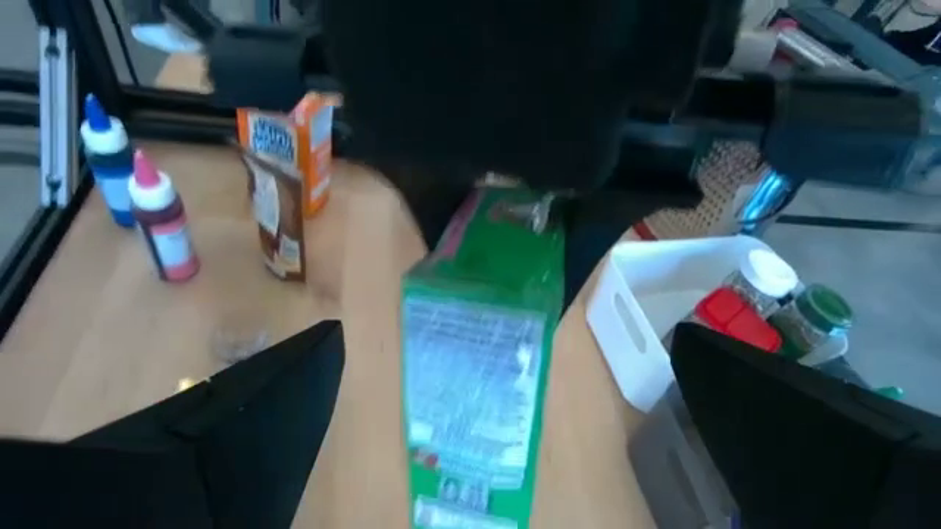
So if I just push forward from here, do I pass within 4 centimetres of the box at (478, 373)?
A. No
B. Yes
B
